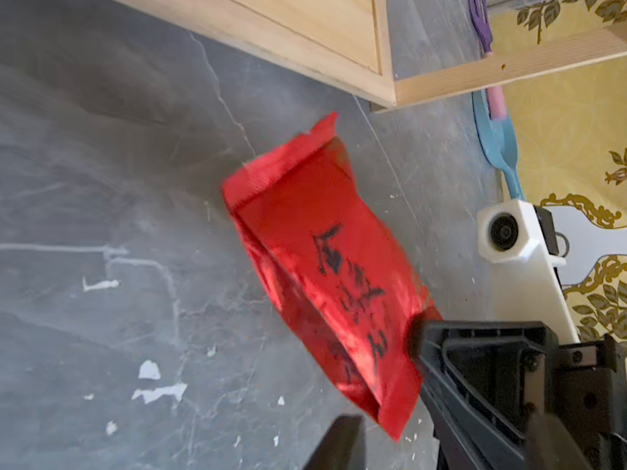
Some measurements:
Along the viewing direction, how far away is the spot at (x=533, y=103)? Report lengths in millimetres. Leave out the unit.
733
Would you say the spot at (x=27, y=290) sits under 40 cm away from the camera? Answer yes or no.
yes
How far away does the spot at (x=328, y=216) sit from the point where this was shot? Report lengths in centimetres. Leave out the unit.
16.8
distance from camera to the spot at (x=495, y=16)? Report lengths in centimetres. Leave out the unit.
76.6
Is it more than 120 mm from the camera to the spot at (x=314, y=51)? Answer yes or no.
yes
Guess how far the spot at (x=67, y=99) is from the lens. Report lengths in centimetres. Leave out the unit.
20.4
